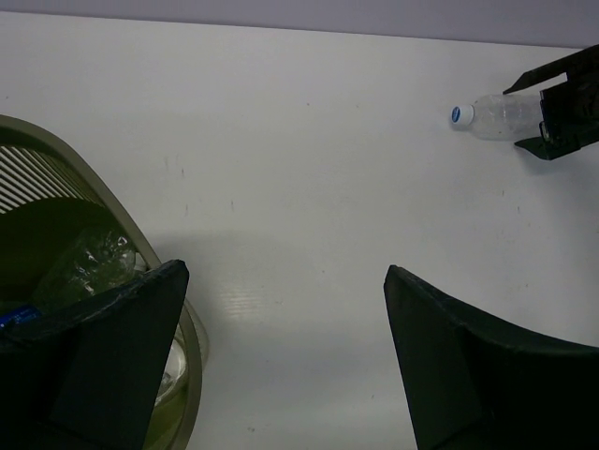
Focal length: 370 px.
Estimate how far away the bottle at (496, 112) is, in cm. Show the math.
True size ≈ 7.3 cm
Edges: (496, 95), (496, 140)
Size in pixels = 140 − 95 = 45 px
Depth = focal length × true size / size in pixels = 370 × 7.3 / 45 = 60.0 cm
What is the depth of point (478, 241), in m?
0.564
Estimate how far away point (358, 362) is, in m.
0.495
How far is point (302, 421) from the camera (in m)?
0.467
